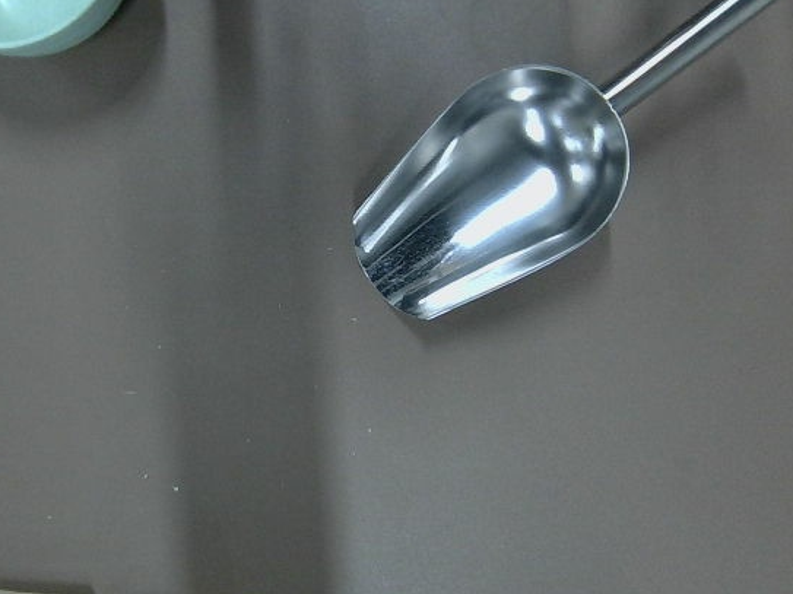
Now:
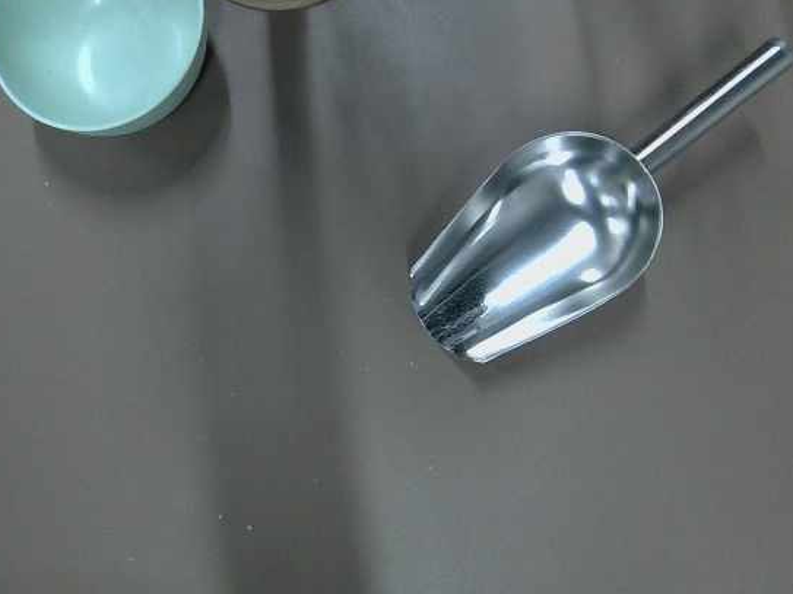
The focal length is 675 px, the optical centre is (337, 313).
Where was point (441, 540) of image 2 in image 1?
[379, 507]
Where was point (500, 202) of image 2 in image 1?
[454, 141]
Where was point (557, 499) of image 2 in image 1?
[503, 468]
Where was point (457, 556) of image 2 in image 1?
[395, 525]
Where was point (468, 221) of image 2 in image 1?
[418, 161]
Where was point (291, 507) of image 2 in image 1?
[220, 468]
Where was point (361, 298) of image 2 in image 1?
[302, 245]
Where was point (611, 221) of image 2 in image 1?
[574, 167]
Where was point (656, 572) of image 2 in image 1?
[605, 548]
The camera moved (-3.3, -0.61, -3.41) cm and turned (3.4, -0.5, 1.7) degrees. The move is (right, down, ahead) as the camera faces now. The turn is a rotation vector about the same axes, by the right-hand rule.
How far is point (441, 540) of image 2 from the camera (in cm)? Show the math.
Same point in image 1: (379, 507)
Lens distortion: small
With the camera's turn undone = (379, 507) rotated by (-3.4, 0.5, -1.7) degrees = (392, 550)
Parallax in x = 392 - 441 = -49 px
Pixels from centre = 392 - 337 = 55 px
Depth = (focal length * move right - pixels from centre * move ahead) / parallax = (675 * (-3.3) - 55 * (-3.41)) / (-49) = (-2227.5 - (-187.55)) / (-49) = -2039.95 / (-49) = 41.6 cm
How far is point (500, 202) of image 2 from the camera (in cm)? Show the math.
Same point in image 1: (454, 141)
Lens distortion: small
With the camera's turn undone = (454, 141) rotated by (-3.4, 0.5, -1.7) degrees = (454, 179)
Parallax in x = 454 - 500 = -46 px
Pixels from centre = 454 - 337 = 117 px
Depth = (focal length * move right - pixels from centre * move ahead) / parallax = (675 * (-3.3) - 117 * (-3.41)) / (-46) = (-2227.5 - (-398.97)) / (-46) = -1828.53 / (-46) = 39.8 cm
